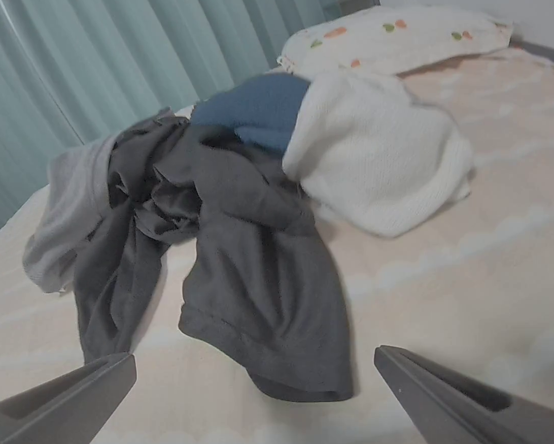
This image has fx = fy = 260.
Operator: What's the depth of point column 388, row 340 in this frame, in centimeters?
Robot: 12.5 centimeters
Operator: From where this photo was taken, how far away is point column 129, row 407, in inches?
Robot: 5.2 inches
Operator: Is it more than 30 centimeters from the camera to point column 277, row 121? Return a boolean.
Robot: false
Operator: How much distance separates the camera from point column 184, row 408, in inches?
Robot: 5.0 inches
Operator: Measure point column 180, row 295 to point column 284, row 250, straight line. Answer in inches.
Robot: 3.7 inches
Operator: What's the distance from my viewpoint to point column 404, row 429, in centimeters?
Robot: 9.1 centimeters
